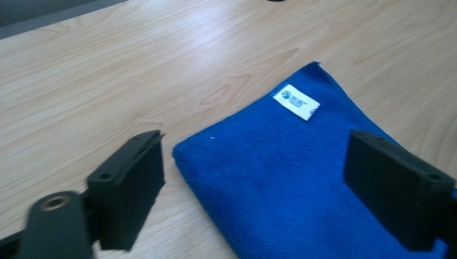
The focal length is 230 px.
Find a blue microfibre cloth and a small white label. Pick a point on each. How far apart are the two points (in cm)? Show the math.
Blue microfibre cloth: at (261, 164), depth ≈ 18.2 cm
Small white label: at (292, 99), depth ≈ 21.4 cm
Gap in the image plane ≈ 6.4 cm
Depth gap = 21.4 - 18.2 = 3.2 cm
Straight-line distance = √(gap in the image plane² + depth gap²) = √(6.4² + 3.2²) = 7.2 cm
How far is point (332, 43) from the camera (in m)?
0.272
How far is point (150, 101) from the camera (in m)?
0.210
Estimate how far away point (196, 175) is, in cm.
17.2
